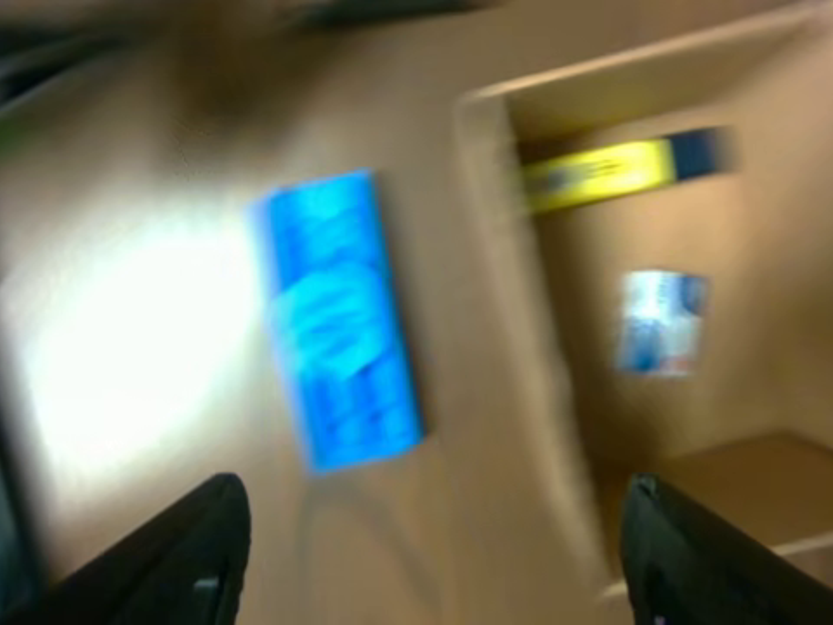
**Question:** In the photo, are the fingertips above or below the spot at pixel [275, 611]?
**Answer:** In the photo, the fingertips are above the spot at pixel [275, 611].

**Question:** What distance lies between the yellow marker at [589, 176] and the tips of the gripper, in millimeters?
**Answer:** Looks like 230 mm.

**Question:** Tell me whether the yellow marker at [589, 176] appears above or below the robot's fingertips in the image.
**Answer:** In the image, the yellow marker at [589, 176] is above the robot's fingertips.

